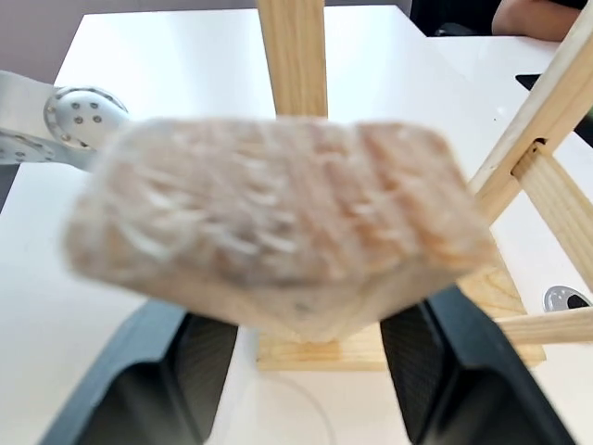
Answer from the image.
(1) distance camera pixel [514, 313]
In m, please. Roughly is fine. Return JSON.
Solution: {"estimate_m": 0.22}
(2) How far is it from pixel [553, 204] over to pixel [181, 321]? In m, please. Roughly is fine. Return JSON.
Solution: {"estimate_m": 0.18}
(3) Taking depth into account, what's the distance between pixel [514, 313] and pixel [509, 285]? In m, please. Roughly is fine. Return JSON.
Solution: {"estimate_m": 0.03}
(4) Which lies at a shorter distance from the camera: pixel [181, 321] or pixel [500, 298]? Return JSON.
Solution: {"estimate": "pixel [181, 321]"}
